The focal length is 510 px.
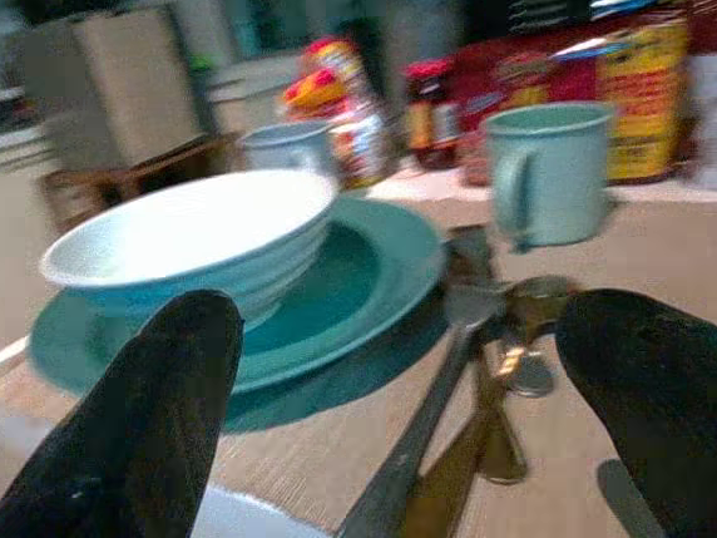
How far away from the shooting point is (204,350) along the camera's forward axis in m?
0.080

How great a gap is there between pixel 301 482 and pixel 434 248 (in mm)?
140

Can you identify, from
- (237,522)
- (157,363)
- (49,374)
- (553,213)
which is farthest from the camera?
(553,213)

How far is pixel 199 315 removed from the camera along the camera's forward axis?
0.083m

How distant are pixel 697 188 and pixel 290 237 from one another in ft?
1.030

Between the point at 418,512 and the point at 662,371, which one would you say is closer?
the point at 662,371

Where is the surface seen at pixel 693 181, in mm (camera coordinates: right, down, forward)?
(247, -65, 369)

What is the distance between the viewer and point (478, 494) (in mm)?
167

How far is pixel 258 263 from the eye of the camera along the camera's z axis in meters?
0.222

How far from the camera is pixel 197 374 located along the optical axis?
0.252 feet

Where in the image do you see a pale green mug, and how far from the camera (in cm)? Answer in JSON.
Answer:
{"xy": [547, 169], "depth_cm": 29.8}

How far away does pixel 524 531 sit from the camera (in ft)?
0.503

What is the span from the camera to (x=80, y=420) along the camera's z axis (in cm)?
6.2

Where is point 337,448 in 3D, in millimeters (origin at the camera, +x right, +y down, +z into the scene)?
(-8, 69, 195)

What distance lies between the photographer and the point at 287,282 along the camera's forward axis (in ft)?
0.817

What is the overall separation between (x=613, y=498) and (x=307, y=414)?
4.60 inches

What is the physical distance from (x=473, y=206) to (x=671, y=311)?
0.340m

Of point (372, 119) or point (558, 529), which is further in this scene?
point (372, 119)
